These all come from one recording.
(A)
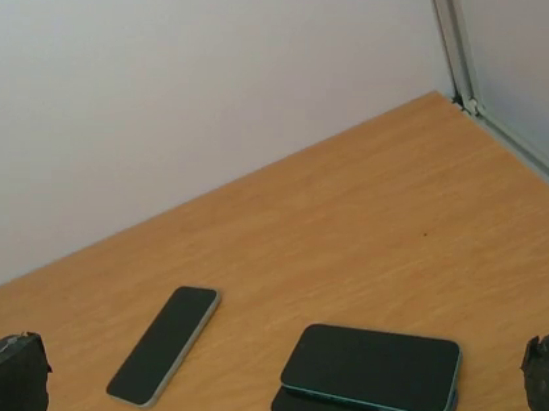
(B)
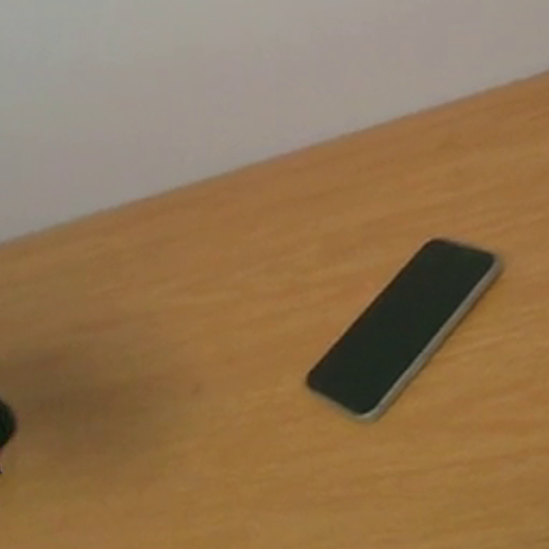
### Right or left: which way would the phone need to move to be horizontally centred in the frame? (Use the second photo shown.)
left

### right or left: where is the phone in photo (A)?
left

